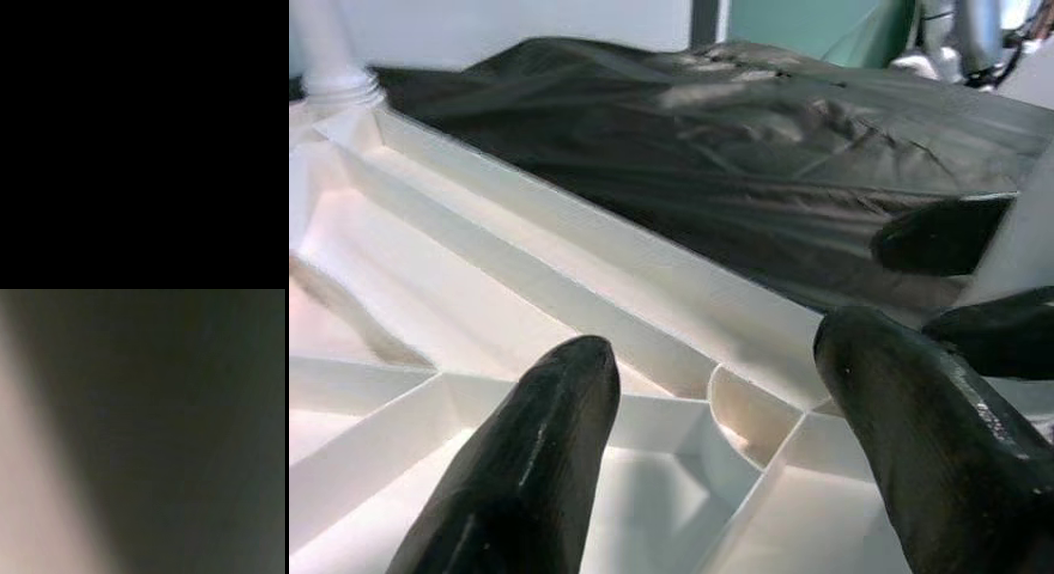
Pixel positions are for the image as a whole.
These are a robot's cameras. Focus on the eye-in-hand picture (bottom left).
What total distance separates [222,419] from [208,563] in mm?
16

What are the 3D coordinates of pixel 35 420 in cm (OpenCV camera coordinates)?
(-1.0, -0.1, 4.4)

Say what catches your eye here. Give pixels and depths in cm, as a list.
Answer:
- leg [144,414]: 4.3 cm

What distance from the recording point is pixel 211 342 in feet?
0.134

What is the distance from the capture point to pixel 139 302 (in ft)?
0.129

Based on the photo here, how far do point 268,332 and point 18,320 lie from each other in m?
0.022

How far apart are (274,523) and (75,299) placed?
3.0cm

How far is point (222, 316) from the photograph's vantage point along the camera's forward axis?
0.040 metres

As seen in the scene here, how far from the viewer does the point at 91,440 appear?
4.4cm

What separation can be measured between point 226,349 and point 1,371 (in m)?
0.020

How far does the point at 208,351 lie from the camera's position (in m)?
0.041

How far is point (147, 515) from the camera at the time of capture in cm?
4.7

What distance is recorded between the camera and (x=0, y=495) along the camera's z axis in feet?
0.158

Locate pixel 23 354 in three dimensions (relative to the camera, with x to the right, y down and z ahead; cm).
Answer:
(-1.1, -0.7, 4.2)

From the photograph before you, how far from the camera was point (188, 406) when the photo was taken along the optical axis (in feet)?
0.140
